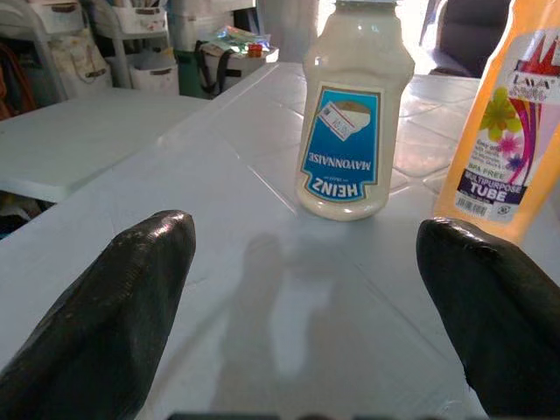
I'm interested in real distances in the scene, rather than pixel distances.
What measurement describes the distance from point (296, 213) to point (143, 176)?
130 mm

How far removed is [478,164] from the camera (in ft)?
0.627

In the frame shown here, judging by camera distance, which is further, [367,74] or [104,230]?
[104,230]

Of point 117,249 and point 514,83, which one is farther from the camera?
point 514,83

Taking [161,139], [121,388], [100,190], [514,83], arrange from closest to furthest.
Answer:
[121,388], [514,83], [100,190], [161,139]

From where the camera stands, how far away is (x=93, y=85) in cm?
129.4

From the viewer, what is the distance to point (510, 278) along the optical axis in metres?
0.065

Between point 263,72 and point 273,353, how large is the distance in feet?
1.846

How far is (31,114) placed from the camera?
3.522 feet

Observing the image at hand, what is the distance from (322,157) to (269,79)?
42.0 centimetres

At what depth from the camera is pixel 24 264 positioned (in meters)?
0.195

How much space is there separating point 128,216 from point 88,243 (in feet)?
0.106

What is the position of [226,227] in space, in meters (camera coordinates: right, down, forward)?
(-0.036, 0.012, 0.230)

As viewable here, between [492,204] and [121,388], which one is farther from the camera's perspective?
[492,204]

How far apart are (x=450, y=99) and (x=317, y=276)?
0.448 meters

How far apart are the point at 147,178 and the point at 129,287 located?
237 millimetres

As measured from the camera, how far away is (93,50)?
1.281 metres

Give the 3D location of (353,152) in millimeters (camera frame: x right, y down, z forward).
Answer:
(41, -32, 201)

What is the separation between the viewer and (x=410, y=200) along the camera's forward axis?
266 mm

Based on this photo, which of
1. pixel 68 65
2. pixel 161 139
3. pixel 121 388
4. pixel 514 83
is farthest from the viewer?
pixel 68 65

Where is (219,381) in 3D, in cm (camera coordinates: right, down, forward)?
(-2.5, 6.9, 14.1)

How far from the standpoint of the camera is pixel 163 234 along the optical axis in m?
0.082

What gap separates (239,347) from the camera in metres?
0.155
